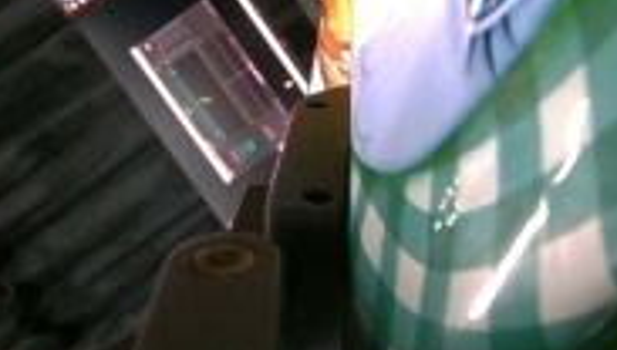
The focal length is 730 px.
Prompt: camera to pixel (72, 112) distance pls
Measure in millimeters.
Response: 2212mm

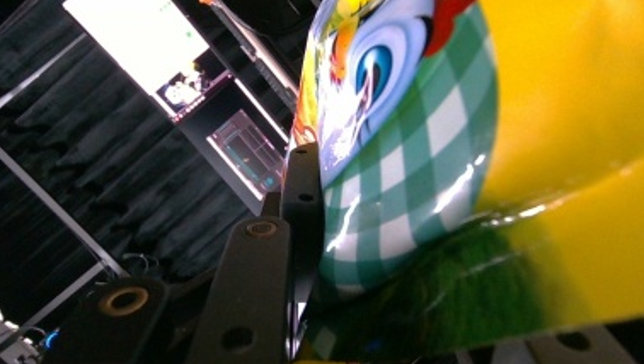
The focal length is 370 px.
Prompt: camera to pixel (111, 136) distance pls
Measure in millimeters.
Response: 2139mm

